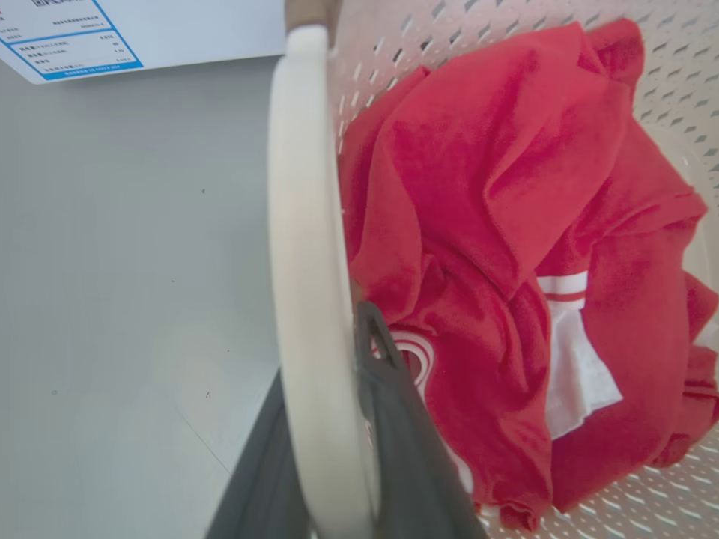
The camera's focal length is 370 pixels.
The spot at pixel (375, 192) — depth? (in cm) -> 13.2 centimetres
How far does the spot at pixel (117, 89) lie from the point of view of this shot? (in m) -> 0.238 metres
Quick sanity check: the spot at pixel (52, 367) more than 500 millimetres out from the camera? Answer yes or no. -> no
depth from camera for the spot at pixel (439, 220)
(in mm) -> 145 millimetres
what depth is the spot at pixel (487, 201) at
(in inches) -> 5.4 inches
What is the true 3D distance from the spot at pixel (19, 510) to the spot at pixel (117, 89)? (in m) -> 0.273 metres
